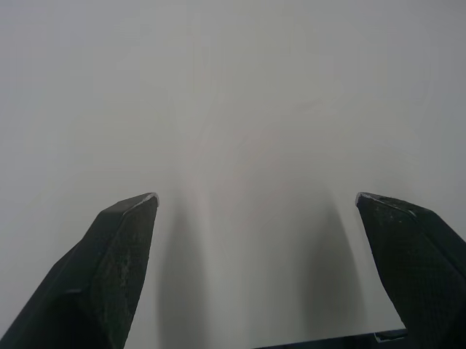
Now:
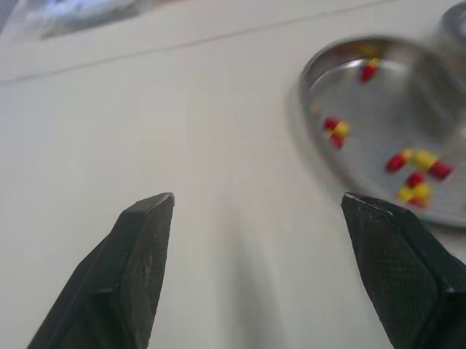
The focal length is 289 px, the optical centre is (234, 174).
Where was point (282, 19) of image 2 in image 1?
out of view
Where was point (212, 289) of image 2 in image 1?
[291, 38]
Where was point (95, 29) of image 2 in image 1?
out of view
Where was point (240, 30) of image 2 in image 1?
out of view
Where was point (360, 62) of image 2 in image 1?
out of view
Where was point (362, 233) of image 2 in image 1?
on the gripper
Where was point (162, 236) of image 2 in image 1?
on the gripper
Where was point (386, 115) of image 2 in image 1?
out of view
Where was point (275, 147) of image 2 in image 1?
out of view
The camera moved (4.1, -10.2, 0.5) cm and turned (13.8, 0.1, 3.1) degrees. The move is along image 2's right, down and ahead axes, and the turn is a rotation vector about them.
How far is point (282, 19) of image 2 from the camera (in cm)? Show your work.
Match in image 1: out of view, so can't triangulate
Depth ≈ 31.5 cm
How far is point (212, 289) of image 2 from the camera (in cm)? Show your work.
Match in image 1: (291, 38)
Lens distortion: small
Corrected for the turn = (291, 38) rotated by (-13.8, -0.1, -3.1) degrees = (281, 113)
Shift in y = 113 - 289 = -176 px
Pixels from centre = 113 - 174 = -61 px
Depth = (focal length * move down - pixels from centre * move ahead) / shift = (289 * (-10.2) - (-61) * 0.5) / (-176) = (-2947.8 - (-30.5)) / (-176) = -2917.3 / (-176) = 16.6 cm
